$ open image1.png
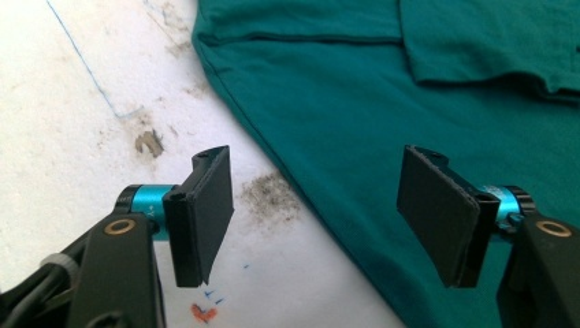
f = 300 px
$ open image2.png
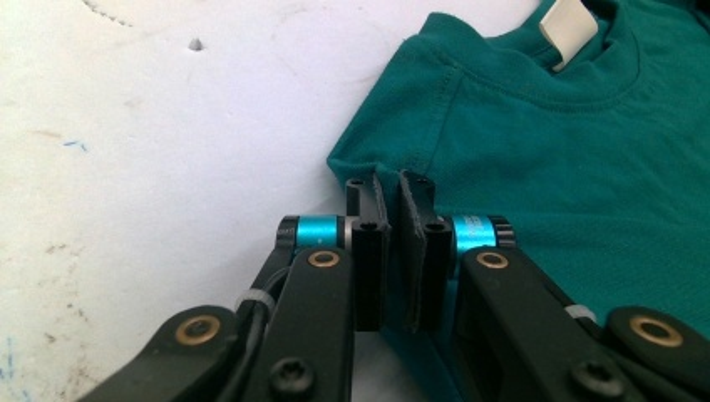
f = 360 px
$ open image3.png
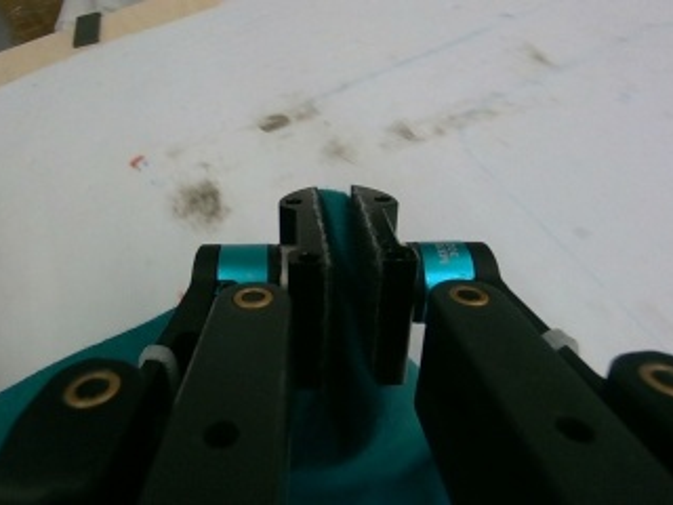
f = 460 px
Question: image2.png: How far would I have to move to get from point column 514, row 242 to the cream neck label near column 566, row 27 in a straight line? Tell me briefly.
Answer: It's about 5 in.

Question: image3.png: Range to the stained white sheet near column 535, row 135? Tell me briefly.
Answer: Approximately 9 in.

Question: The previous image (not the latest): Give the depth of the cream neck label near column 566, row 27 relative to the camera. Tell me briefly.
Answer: Approximately 6 in.

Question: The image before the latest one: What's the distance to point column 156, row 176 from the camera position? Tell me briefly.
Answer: The camera is 4 in from point column 156, row 176.

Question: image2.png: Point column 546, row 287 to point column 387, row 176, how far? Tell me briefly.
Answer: That's roughly 2 in.

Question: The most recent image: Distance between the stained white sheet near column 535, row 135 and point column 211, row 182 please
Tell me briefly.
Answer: Best guess: 7 in.

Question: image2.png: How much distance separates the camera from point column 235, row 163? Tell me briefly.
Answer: It's about 5 in away.

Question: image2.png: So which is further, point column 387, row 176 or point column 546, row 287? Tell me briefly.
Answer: I think point column 387, row 176.

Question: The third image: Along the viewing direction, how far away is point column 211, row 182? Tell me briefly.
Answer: Depth: 9 in.

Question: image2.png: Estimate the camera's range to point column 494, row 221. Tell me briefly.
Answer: Its depth is about 3 in.

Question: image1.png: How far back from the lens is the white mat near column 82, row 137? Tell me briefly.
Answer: Looks like 6 in.

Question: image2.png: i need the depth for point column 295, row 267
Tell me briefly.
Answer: Estimated at 3 in.

